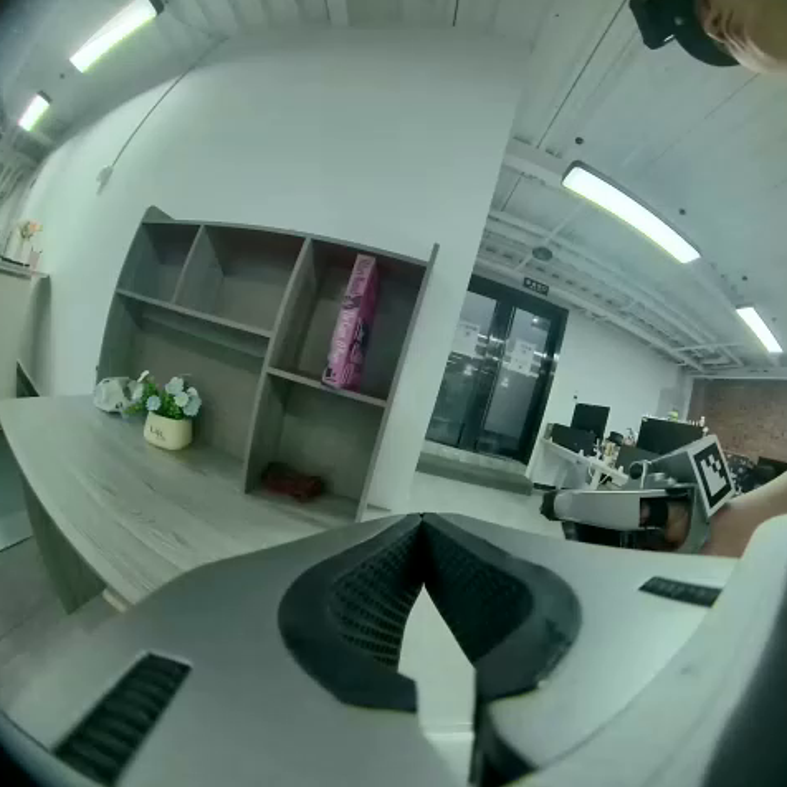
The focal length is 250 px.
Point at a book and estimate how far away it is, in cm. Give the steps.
Pixel: (352, 323)
Edges: (340, 387), (366, 255)
Size in the image = √((366 - 340)² + (387 - 255)²) = 135 px
True size ≈ 24.2 cm
Distance from the camera = focal length × true size / size in the image = 250 × 24.2 / 135 = 44.8 cm
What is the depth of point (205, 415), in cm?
55.2
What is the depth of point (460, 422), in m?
3.383
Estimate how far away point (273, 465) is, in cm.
54.6
